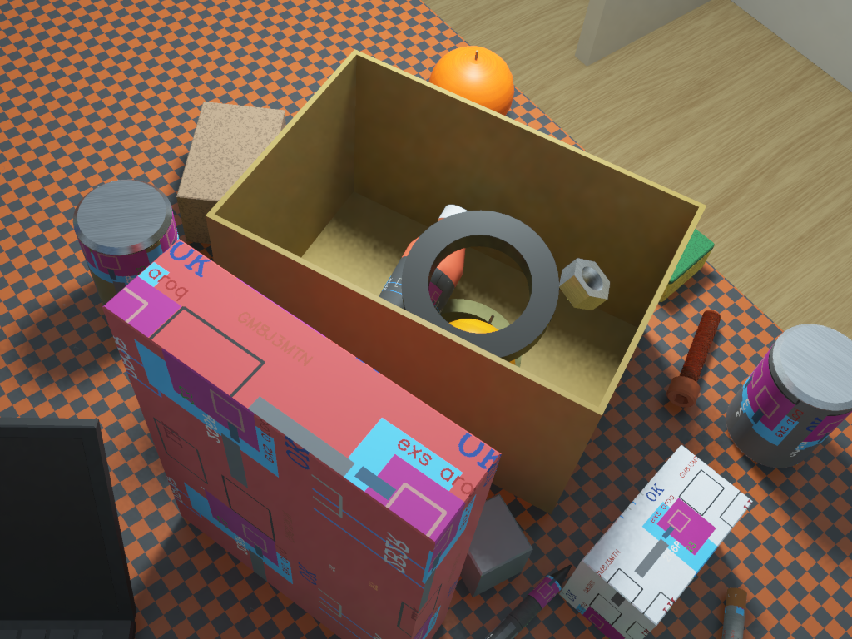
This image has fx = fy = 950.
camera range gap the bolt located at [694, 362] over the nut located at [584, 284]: 12.2 cm
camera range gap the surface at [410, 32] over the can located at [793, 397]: 33.2 cm
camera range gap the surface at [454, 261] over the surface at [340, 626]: 10.6 cm
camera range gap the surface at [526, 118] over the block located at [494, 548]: 30.3 cm
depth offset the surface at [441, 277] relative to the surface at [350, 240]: -11.4 cm
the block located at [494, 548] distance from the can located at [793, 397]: 24.4 cm
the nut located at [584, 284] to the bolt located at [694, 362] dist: 17.7 cm
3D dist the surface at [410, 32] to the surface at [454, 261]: 37.9 cm
